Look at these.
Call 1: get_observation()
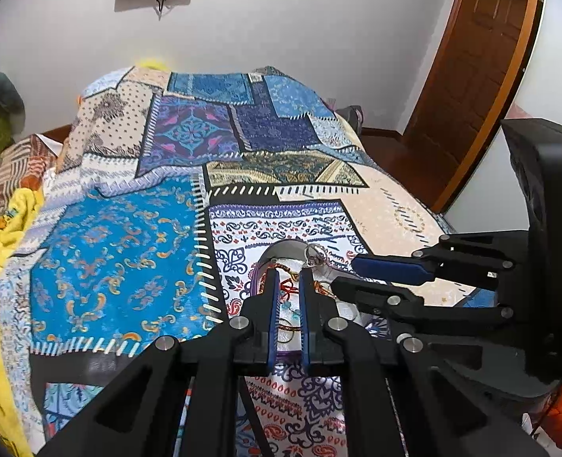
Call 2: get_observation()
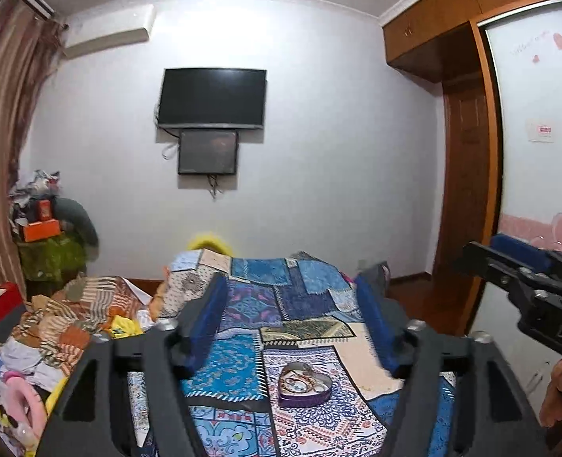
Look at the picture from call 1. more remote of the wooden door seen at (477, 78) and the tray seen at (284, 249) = wooden door
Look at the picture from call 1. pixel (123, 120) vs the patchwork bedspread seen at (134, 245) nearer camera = patchwork bedspread seen at (134, 245)
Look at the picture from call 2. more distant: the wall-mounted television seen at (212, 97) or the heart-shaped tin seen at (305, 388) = wall-mounted television
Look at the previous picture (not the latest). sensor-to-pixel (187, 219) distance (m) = 0.256
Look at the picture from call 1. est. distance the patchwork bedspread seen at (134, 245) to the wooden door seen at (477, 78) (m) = 2.042
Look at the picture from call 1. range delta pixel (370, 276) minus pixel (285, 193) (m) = -0.139
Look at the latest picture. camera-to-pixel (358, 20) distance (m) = 1.481
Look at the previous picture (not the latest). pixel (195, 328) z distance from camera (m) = 0.171
